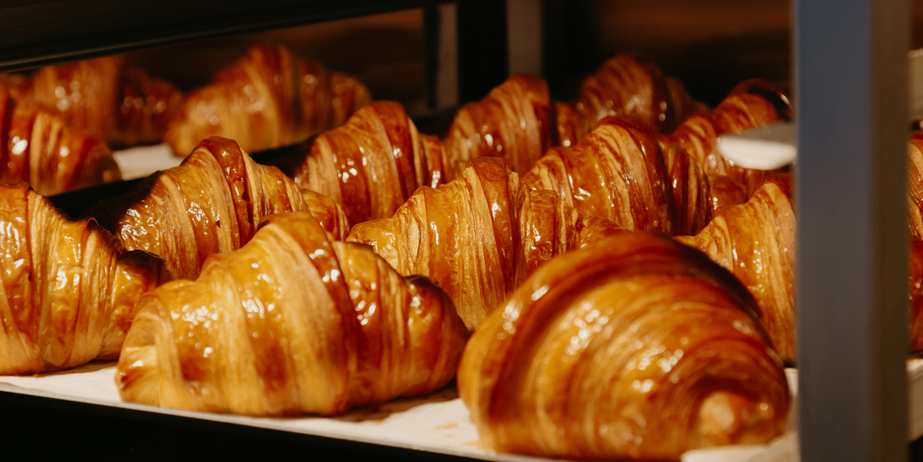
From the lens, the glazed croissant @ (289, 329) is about 0.585 meters away.
